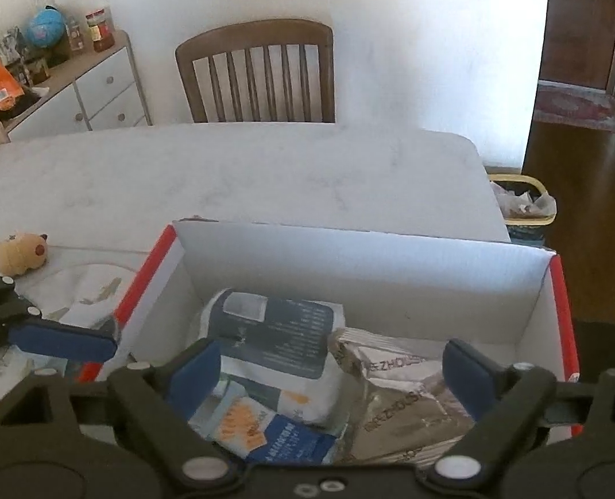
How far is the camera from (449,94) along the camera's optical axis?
3.855 ft

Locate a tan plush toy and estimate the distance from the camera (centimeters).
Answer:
[22,253], 43.6 centimeters

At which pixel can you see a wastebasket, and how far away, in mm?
[521, 204], 1167 mm

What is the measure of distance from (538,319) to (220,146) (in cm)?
50.0

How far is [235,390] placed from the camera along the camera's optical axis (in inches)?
11.31

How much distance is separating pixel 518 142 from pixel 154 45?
122.8cm

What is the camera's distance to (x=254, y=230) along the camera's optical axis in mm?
301

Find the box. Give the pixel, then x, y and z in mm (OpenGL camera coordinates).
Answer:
[360,261], at (37, -9, -297)

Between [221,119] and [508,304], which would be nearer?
[508,304]

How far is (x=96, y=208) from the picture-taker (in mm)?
544

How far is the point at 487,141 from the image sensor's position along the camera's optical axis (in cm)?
125.1

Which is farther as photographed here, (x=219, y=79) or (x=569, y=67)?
(x=569, y=67)

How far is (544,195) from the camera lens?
44.99 inches

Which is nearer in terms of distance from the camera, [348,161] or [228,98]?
[348,161]

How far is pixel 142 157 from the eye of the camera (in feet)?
2.062

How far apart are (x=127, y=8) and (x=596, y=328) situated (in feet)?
5.091

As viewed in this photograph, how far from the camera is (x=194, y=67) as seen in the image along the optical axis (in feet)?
3.817

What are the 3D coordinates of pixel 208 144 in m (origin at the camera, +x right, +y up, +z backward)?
(-0.152, 0.159, -0.626)

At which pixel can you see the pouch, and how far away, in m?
[274, 330], 0.290 m

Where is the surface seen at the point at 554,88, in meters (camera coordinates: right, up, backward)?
(1.651, 1.093, -2.390)

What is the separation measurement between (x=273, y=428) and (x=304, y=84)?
1126 mm
